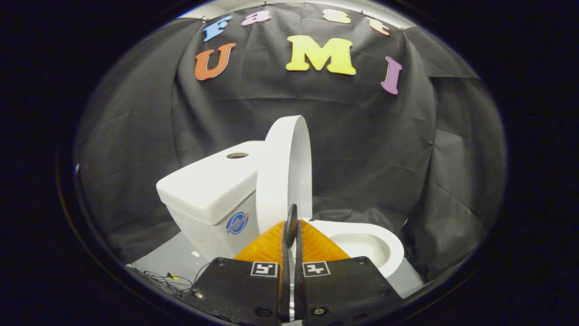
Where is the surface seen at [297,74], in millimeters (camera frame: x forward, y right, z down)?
(666, 24, -589)

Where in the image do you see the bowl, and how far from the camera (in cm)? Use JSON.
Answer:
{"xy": [362, 244], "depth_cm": 44.7}

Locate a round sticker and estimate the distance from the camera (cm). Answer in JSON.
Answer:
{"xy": [237, 222], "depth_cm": 18.3}

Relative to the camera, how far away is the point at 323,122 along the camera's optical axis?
31.96 inches

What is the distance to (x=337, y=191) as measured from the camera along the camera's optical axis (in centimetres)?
104.7

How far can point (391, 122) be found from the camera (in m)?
0.740

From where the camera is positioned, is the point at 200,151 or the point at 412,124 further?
the point at 200,151

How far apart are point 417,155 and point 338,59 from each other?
888 mm

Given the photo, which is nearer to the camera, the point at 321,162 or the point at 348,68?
the point at 348,68

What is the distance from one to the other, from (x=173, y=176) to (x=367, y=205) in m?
1.230

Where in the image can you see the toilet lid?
(286, 171)

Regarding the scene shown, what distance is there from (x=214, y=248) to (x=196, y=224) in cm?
7.5

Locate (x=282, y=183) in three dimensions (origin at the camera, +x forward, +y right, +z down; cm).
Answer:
(13.9, -1.1, 2.0)

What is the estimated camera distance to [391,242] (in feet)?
1.251

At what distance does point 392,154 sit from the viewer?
829 millimetres

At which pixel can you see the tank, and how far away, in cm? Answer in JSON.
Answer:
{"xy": [212, 190], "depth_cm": 15.1}

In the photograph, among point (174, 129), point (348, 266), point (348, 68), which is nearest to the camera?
point (348, 266)

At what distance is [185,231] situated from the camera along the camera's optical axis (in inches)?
7.14

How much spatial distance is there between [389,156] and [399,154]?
81mm

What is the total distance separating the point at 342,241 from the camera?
1.498ft

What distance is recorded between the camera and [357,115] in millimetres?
762
